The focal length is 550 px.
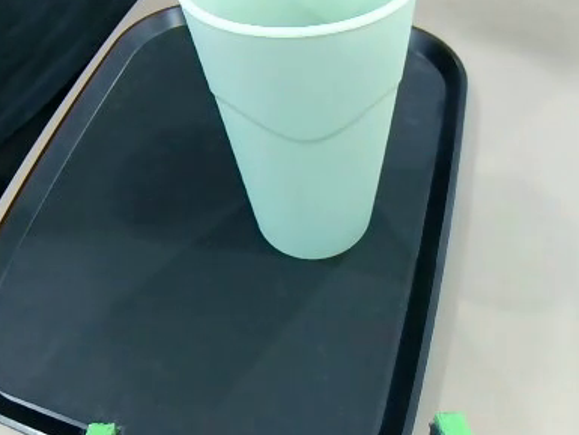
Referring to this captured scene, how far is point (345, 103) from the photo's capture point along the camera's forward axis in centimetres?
19.3

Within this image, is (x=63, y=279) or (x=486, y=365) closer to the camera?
(x=486, y=365)

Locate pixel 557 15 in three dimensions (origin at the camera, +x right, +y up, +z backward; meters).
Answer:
(0.235, 0.184, -0.422)

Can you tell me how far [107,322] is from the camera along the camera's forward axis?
285 mm

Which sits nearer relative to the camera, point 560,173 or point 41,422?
point 41,422

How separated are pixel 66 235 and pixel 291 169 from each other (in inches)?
6.60

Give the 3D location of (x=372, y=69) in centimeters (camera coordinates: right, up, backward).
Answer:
(2.9, 5.2, -18.5)

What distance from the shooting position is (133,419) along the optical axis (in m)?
0.254

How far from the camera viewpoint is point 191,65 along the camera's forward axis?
0.396 meters

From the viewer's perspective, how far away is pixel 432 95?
0.363 meters

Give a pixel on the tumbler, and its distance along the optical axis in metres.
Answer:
[300,80], 0.179 metres

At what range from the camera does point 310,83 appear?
0.180 meters

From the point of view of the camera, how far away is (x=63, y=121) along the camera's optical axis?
0.366m

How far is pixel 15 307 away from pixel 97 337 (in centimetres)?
6.1

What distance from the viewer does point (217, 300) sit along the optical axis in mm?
289

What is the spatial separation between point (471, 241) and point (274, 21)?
16.3 centimetres

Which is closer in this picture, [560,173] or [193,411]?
[193,411]

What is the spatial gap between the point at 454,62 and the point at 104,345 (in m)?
0.293
